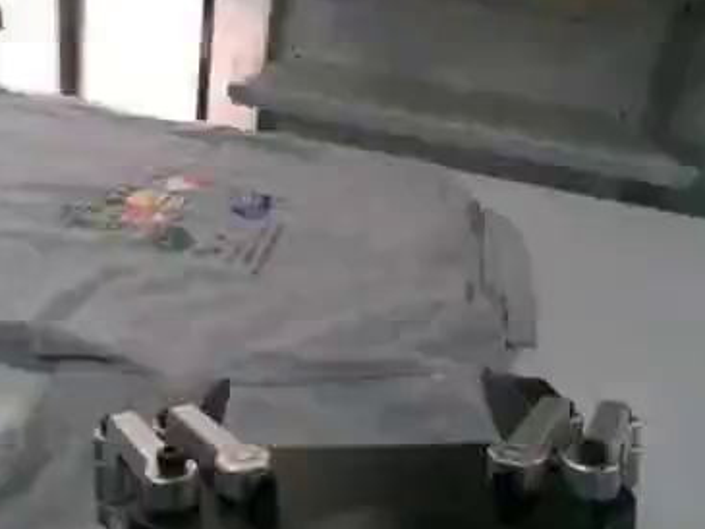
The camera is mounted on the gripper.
Depth to the point at (279, 346), please. Give it in centimetres. -> 33.2 cm
Tell me how far it is between the point at (449, 72) and the point at (607, 350). Give it in centimetres. -> 126.2 cm
what is distance of the point at (449, 72) to the camera
Give it in centimetres. -> 153.6 cm
Between the point at (520, 221) and the point at (632, 18), which is nearer the lens? -> the point at (520, 221)
which is deeper the point at (427, 296) or the point at (267, 186) -> the point at (267, 186)
Where along the depth axis is the point at (607, 350), counting from the camera (centimetres)? -> 38.7 cm
